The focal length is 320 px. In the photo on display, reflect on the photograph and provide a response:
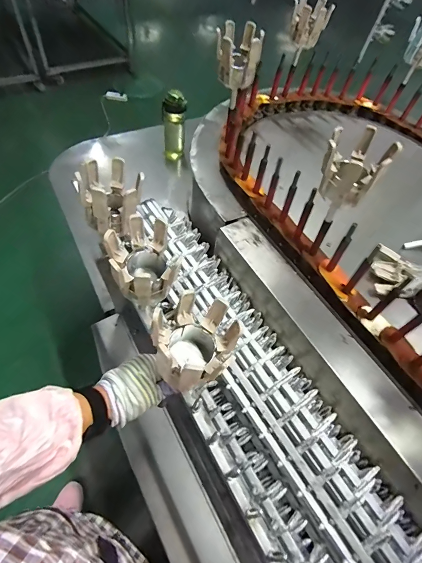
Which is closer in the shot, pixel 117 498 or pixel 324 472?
pixel 324 472

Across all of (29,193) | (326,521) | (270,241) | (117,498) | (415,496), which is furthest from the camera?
(29,193)

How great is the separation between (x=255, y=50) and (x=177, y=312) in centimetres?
57.7

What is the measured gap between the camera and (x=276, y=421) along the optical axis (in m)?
0.52

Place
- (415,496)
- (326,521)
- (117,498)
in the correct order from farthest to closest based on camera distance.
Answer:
(117,498), (415,496), (326,521)

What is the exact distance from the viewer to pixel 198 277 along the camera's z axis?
0.68 m

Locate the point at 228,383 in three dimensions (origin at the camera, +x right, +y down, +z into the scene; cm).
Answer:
(3.0, 17.7, 56.0)

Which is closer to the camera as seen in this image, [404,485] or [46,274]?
[404,485]

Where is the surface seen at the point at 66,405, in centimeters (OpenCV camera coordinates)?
(-16.5, 14.2, 37.0)

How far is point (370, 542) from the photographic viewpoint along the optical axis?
0.44 metres

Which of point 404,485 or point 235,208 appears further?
point 235,208

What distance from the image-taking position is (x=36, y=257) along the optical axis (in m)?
2.06

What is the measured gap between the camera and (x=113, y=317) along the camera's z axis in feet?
2.63

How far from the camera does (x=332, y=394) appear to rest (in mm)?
617

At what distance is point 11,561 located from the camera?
0.21 meters

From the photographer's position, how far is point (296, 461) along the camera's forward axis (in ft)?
1.60

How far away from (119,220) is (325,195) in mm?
341

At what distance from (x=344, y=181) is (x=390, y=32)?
2.46 meters

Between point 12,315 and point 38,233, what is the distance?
55.0 cm

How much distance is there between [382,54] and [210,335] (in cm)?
271.1

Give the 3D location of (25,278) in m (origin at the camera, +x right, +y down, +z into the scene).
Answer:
(-1.179, -0.018, 2.053)

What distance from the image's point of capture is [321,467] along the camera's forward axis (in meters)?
0.49

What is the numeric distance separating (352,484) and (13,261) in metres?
2.11
